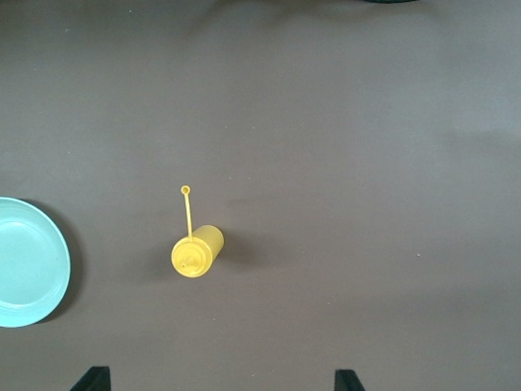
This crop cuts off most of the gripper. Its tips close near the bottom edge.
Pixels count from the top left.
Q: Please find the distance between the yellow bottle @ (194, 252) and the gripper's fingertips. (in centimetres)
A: 27.1
